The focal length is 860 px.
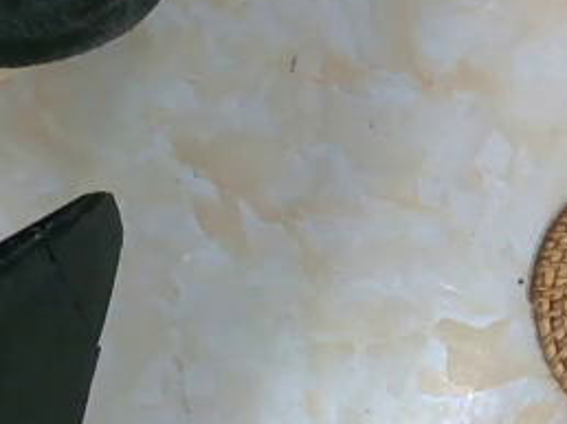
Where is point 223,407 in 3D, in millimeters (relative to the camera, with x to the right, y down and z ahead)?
(-21, 69, 322)

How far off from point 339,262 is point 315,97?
2.49 inches

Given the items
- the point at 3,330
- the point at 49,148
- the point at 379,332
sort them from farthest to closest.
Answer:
the point at 379,332 > the point at 49,148 > the point at 3,330

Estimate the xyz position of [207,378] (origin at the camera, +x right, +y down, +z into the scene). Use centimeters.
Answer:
(-2.6, 5.9, 32.1)

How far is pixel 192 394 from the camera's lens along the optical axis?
0.320 meters

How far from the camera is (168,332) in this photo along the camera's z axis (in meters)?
0.318

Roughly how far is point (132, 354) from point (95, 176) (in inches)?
2.53

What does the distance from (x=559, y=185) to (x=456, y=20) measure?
0.263 ft

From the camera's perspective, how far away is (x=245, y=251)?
323 millimetres

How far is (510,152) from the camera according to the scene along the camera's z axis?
342 millimetres

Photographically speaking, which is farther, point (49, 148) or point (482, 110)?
point (482, 110)

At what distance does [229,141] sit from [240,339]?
0.237 feet

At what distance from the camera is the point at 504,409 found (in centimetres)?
34.1

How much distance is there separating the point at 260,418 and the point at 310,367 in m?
0.025

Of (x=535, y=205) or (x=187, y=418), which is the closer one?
(x=187, y=418)

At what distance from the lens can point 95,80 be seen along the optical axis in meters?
0.314

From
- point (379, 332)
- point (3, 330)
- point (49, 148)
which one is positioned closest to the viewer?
point (3, 330)

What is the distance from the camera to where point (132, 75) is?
1.036ft

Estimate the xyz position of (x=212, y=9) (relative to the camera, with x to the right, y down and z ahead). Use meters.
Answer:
(-0.027, -0.076, 0.321)

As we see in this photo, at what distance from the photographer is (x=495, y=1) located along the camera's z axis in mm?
341

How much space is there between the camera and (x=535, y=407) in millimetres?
343

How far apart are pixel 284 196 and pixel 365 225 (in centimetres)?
3.3

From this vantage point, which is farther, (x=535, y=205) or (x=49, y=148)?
(x=535, y=205)
